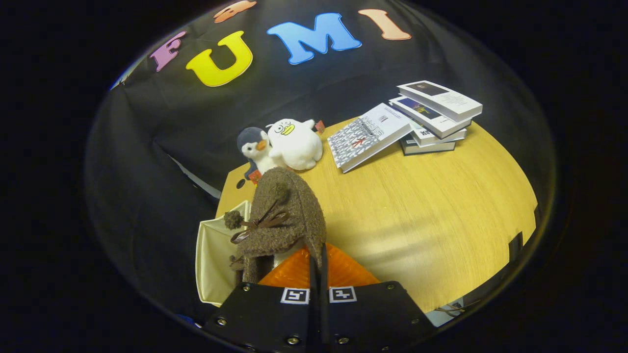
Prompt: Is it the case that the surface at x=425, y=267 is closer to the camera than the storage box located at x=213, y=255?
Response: yes

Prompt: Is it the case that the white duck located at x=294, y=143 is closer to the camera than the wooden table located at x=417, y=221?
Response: no

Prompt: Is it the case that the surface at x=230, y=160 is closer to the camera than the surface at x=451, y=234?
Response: no

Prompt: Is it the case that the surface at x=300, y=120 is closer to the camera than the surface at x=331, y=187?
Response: no

